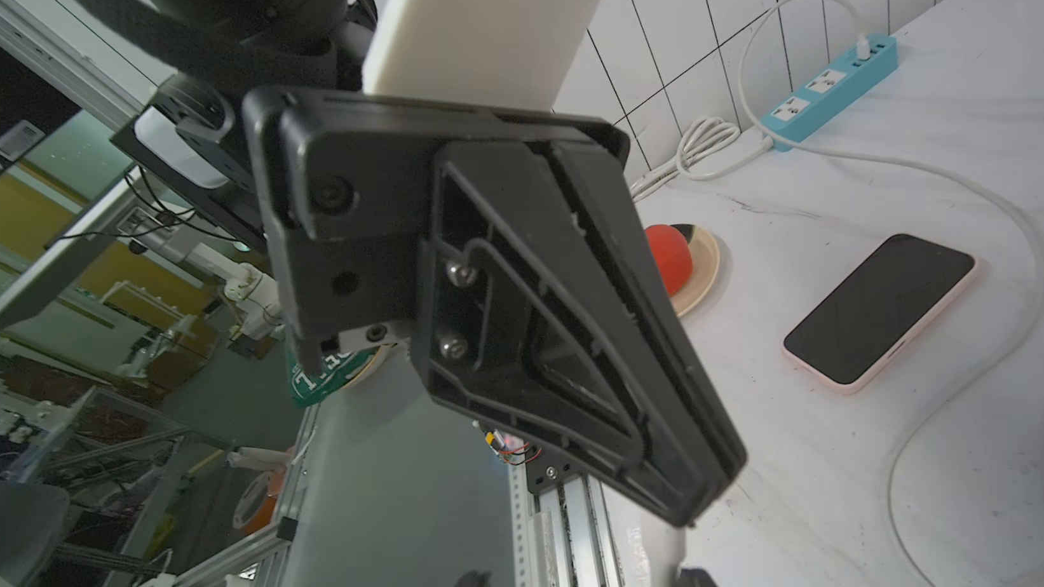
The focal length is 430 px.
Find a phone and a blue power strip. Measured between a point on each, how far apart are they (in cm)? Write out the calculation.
Phone: pixel (912, 277), depth ≈ 37.3 cm
Blue power strip: pixel (848, 76), depth ≈ 52.1 cm
Offset across the image ≈ 25.5 cm
Depth offset = 52.1 − 37.3 = 14.8 cm
Straight-line distance = √(offset across the image² + depth offset²) = √(25.5² + 14.8²) = 29.5 cm
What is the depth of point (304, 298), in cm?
8.3
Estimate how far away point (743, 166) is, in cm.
57.6
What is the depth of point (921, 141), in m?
0.452
